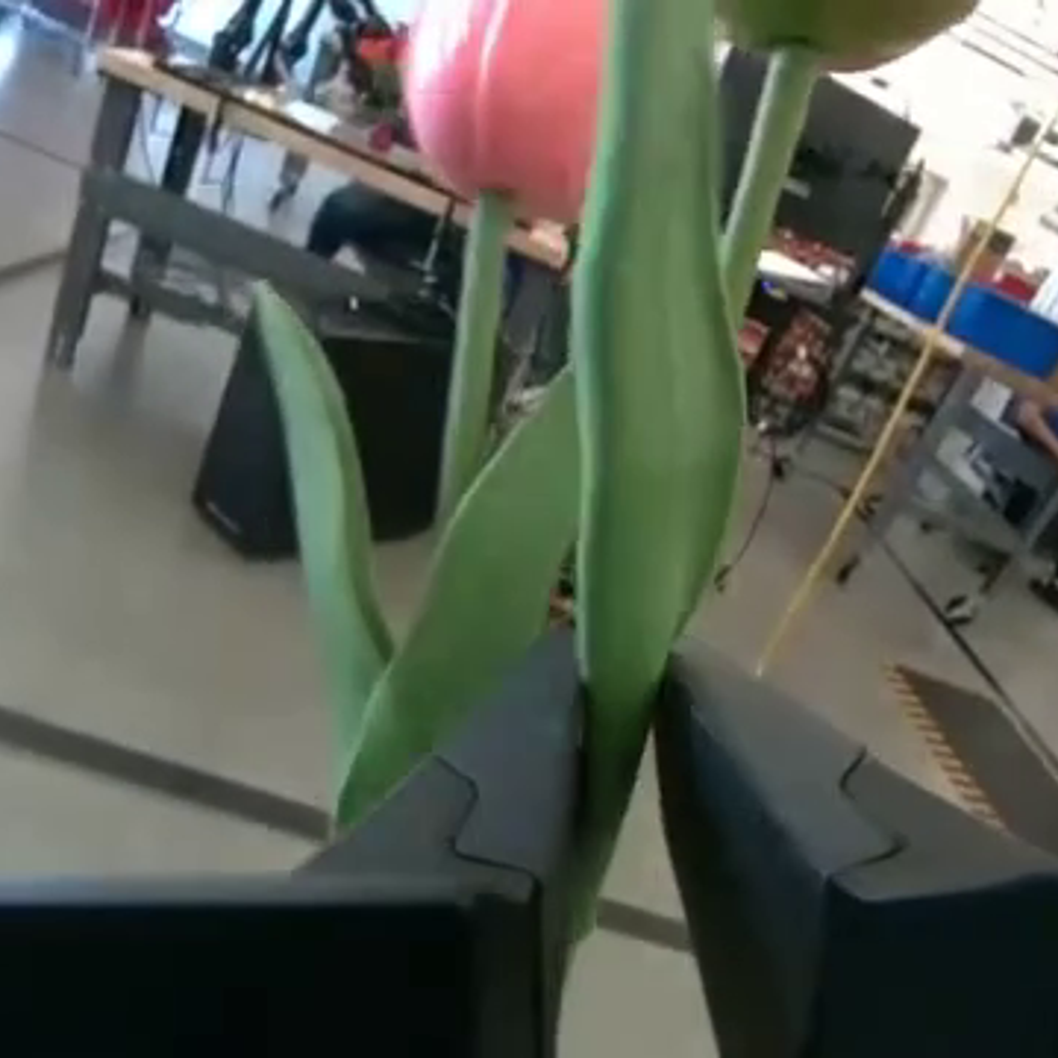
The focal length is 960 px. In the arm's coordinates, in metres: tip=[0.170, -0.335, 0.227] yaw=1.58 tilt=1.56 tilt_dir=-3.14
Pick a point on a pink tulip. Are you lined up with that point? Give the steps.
Pink tulip: at (645, 442)
Spot straight below the gripper: (636, 681)
Error right in the picture ~ -0.012 m
Error up in the picture ~ -0.006 m, ignoring height (the point only appears above the landing spot because of the viewpoint)
Picture right, in the arm's axes = (cos(yaw), sin(yaw)) = (cos(1.58), sin(1.58)) = (-0.009, 1.000)
Picture up, in the arm's axes = (-sin(yaw), cos(yaw)) = (-1.000, -0.009)
Move = error right * picture right + error up * picture up = -0.012 * (-0.009, 1.000) + (-0.006) * (-1.000, -0.009) = (0.006, -0.012) m
Goal = tip + move = (0.170, -0.335) + (0.006, -0.012) = (0.176, -0.347) m
Distance to move = sqrt(0.006**2 + (-0.012)**2) = 0.013 m
Lined up (within 0.02 m)? 0.013 < 0.02, so yes
